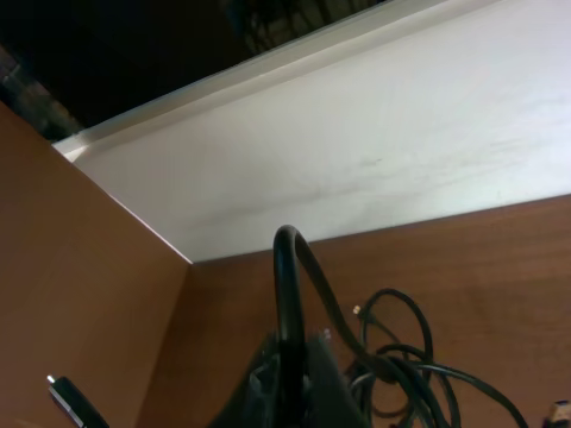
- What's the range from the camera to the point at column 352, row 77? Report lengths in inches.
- 20.9 inches.
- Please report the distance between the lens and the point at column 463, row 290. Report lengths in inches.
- 23.9 inches.
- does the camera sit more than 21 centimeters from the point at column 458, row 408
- Yes.
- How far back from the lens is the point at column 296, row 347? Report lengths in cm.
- 8.2 centimeters.
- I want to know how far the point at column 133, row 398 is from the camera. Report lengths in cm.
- 76.1 centimeters.
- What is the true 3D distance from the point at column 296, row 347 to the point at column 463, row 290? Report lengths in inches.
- 23.8 inches.
